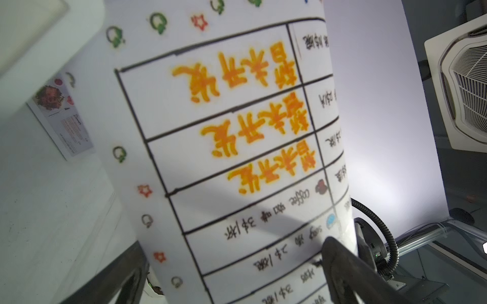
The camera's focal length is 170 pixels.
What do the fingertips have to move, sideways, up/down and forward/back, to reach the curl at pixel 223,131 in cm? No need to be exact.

Shift 1cm left, 6cm up and 1cm forward.

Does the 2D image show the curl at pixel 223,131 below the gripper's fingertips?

No.

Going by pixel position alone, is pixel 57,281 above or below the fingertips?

Pixel 57,281 appears below the fingertips in the photo.

